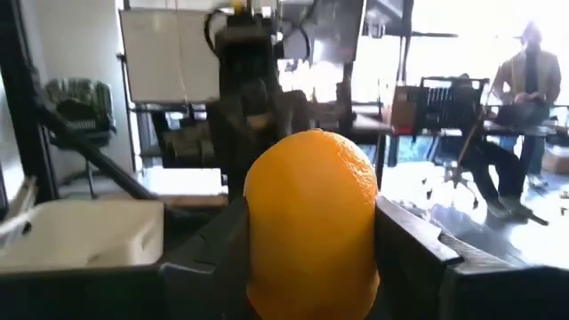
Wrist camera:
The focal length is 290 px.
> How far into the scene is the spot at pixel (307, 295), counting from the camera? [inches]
3.5 inches.
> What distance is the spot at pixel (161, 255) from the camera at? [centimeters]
46.1 centimeters.
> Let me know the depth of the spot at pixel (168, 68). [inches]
110.9 inches.
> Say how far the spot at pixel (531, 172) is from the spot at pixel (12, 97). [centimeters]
356.7 centimeters.
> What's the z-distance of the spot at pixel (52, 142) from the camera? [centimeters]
51.1 centimeters.
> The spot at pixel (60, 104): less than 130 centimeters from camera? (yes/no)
No.
